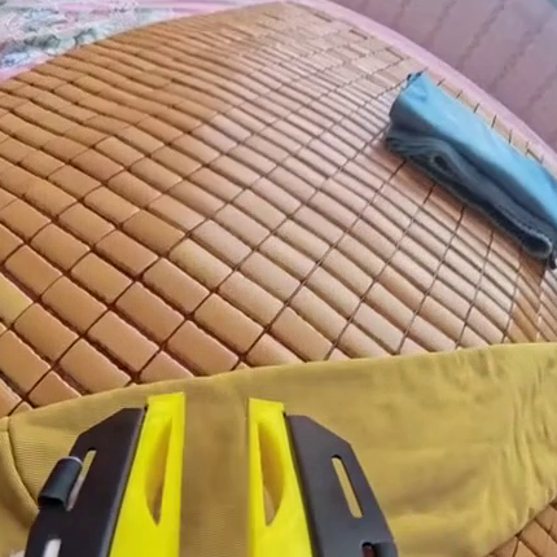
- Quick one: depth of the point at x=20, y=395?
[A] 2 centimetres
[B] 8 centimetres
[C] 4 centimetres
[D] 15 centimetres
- [D] 15 centimetres
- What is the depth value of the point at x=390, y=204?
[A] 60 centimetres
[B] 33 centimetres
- [B] 33 centimetres
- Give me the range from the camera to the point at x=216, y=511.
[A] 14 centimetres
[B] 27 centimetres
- [A] 14 centimetres
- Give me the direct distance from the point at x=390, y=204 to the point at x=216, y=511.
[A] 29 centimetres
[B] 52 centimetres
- [A] 29 centimetres
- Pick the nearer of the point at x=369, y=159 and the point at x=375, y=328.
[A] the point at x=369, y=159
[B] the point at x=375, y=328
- [B] the point at x=375, y=328
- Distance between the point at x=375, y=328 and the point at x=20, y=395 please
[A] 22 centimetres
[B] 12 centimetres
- [A] 22 centimetres
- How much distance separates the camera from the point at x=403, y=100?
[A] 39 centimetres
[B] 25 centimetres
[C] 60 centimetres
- [A] 39 centimetres
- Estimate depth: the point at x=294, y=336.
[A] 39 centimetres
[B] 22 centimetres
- [B] 22 centimetres
